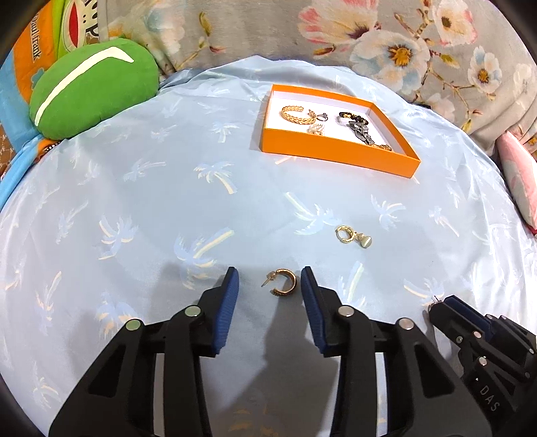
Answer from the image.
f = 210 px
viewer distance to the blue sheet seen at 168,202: 16.5 cm
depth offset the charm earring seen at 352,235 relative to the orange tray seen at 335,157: -6.7 cm
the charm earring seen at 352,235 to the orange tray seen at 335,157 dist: 10.8 cm
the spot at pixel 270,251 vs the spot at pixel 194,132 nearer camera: the spot at pixel 270,251
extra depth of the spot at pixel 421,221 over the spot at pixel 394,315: 6.4 cm
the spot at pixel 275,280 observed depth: 12.9 cm
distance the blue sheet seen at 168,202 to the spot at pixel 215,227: 5.3 cm
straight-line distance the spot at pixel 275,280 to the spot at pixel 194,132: 22.1 cm
